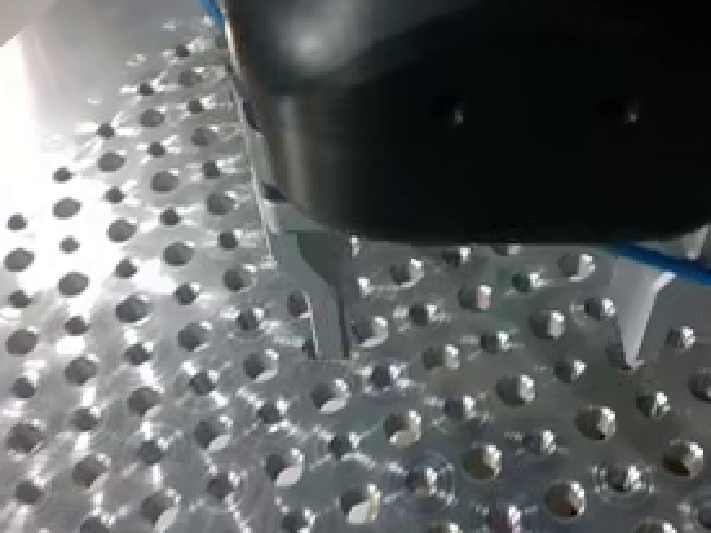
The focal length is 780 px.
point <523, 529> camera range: 16.5 centimeters
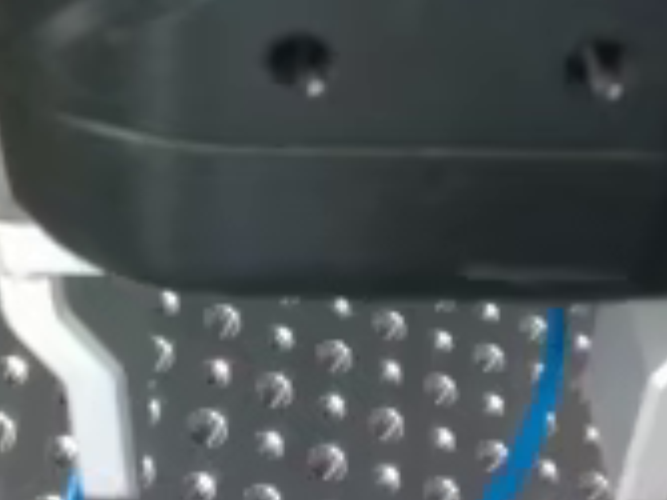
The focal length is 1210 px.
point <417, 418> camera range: 30.1 centimeters
